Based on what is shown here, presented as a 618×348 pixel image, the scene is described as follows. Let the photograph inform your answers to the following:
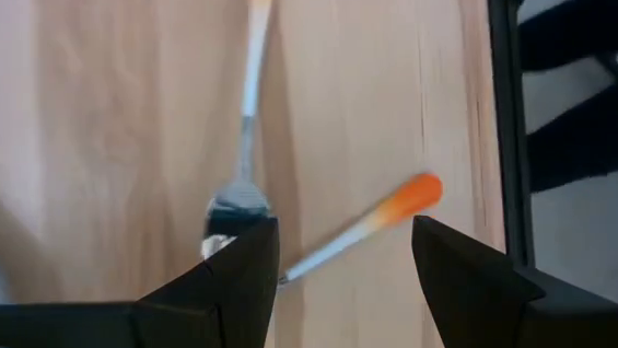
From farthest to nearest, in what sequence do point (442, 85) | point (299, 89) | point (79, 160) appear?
point (442, 85) → point (299, 89) → point (79, 160)

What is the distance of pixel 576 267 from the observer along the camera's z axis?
0.694 ft

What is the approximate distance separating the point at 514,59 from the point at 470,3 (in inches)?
1.67

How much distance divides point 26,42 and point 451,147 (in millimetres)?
208

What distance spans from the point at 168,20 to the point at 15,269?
0.12 meters

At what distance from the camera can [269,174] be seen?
0.17 meters

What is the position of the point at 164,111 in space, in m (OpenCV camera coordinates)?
(-0.064, -0.028, 0.158)

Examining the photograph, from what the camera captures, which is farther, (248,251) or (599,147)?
(599,147)

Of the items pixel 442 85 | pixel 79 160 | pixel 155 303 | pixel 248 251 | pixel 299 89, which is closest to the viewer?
pixel 155 303

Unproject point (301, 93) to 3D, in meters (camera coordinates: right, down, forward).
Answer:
(-0.004, -0.040, 0.176)

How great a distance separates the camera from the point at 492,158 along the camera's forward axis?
0.682 ft

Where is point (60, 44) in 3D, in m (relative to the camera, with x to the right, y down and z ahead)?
(-0.104, -0.054, 0.147)

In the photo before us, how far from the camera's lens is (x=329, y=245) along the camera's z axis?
17.7 centimetres

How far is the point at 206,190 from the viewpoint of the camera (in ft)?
0.53

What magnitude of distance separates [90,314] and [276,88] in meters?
0.15

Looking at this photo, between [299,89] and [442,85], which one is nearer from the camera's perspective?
[299,89]

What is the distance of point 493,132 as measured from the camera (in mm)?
209

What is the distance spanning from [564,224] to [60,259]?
26.5 centimetres

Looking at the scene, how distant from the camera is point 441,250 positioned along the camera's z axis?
0.09 m

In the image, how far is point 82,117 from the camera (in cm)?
14.8

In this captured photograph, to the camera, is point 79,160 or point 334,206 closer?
point 79,160

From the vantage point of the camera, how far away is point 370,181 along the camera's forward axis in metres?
0.18

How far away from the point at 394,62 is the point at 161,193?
0.445ft
